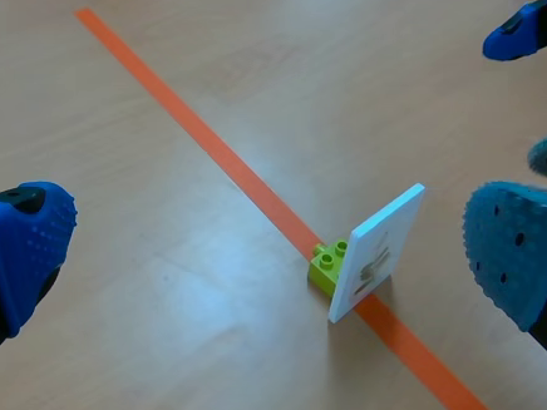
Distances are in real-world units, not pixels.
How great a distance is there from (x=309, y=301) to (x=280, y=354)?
41 mm

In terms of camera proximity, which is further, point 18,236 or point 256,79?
point 256,79

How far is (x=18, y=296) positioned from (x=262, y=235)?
0.902 ft

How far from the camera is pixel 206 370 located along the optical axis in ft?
0.99

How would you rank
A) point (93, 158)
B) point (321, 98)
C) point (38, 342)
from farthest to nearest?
1. point (321, 98)
2. point (93, 158)
3. point (38, 342)

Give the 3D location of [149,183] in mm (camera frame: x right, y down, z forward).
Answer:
(-97, -17, 379)

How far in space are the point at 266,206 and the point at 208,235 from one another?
5.0cm

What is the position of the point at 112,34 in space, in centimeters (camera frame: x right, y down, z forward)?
(-16.4, -17.4, 48.3)

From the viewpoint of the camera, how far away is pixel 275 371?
12.07 inches

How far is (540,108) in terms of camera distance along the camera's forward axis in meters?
0.47

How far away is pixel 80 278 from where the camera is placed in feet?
1.07

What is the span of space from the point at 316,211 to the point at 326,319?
85 mm

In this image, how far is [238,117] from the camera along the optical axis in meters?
0.43

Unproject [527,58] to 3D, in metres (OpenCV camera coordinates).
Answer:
(0.260, -0.152, 0.521)

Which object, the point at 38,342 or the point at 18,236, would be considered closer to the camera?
the point at 18,236

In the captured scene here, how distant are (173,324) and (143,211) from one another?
92 mm

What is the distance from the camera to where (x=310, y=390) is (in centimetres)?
30.2

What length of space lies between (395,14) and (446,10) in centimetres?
6.3

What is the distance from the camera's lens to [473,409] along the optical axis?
306 mm

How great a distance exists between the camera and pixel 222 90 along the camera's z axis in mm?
445

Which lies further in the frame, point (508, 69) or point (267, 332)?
point (508, 69)

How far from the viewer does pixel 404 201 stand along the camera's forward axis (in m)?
0.29

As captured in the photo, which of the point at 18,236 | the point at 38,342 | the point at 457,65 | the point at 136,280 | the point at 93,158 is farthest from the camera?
the point at 457,65
